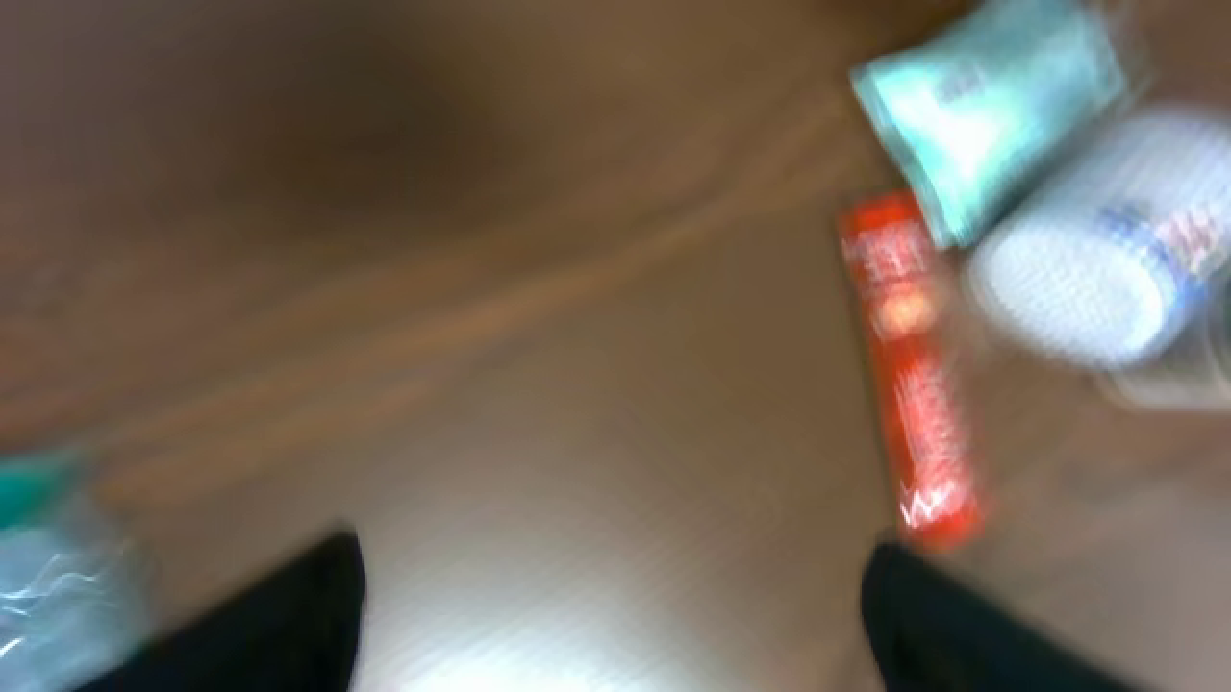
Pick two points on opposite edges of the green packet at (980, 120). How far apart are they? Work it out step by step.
True size ~ 10.6 cm
Opposite edges: (898, 164), (1114, 50)
Apparent size = sqrt((1114 - 898)**2 + (164 - 50)**2) = 244 px
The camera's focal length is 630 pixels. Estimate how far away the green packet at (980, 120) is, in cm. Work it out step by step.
Distance = focal length * true size / apparent size = 630 * 10.6 / 244 = 27.4 cm
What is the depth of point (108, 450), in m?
0.207
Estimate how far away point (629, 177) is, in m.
0.257
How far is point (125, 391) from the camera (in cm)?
20.9
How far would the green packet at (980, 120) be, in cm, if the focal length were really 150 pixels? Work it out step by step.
Distance = focal length * true size / apparent size = 150 * 10.6 / 244 = 6.5 cm
